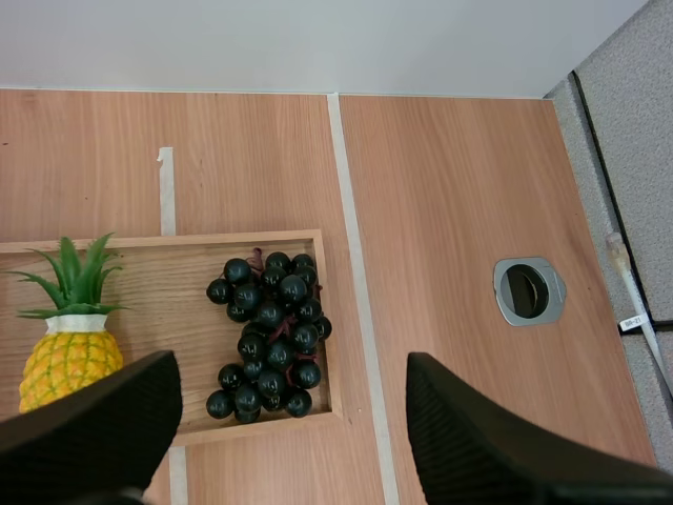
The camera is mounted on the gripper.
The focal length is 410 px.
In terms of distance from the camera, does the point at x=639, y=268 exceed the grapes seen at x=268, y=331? yep
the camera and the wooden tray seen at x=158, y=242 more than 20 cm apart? yep
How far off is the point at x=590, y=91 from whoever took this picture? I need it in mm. 431 mm
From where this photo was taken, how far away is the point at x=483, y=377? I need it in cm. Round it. 38 cm
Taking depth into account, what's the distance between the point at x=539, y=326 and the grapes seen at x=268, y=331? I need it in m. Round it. 0.27 m
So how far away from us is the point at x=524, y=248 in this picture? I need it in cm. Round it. 42 cm
